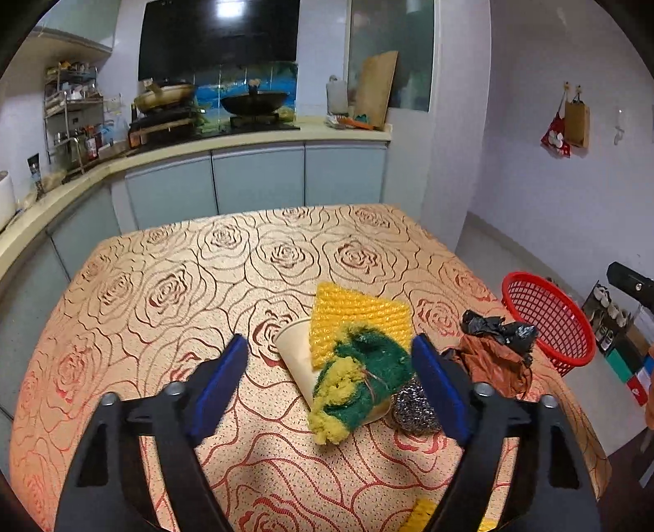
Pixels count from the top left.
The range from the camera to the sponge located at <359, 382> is 0.122 m.
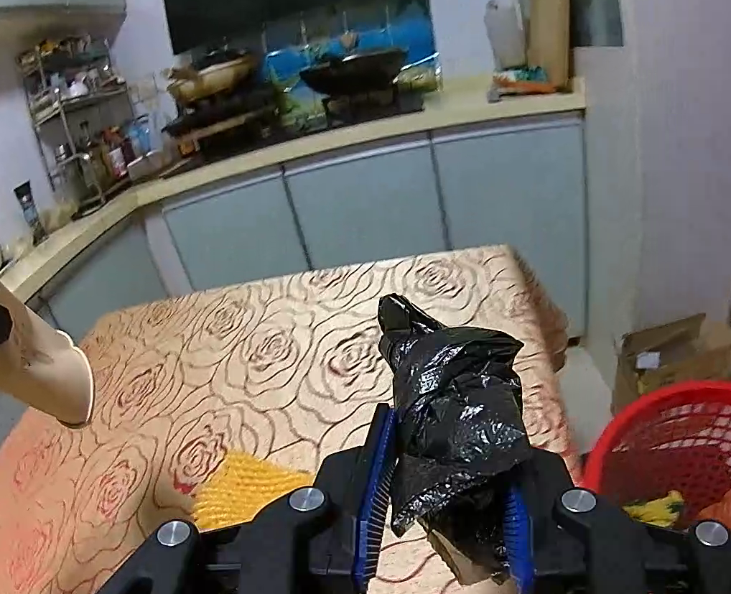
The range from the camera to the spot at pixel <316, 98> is 1.452 m.
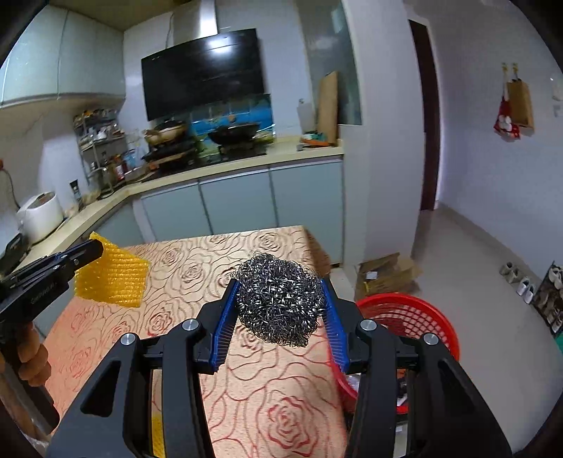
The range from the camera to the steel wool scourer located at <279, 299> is 0.097 m.
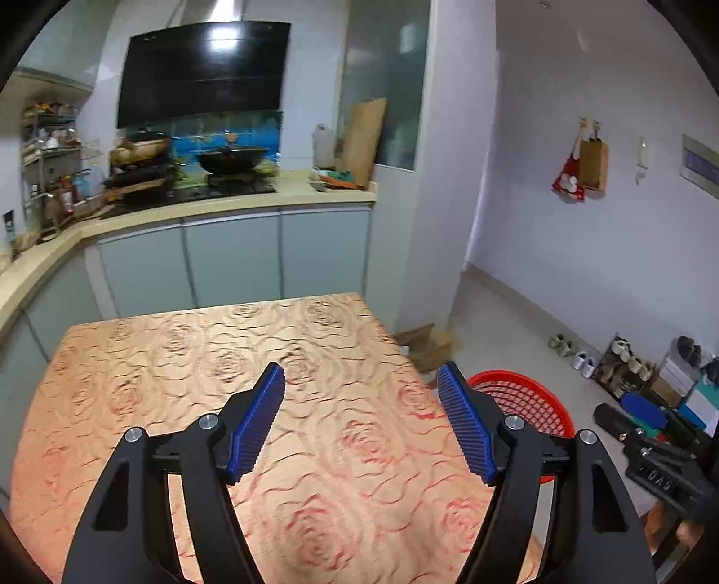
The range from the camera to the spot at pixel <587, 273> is 1.405 m.
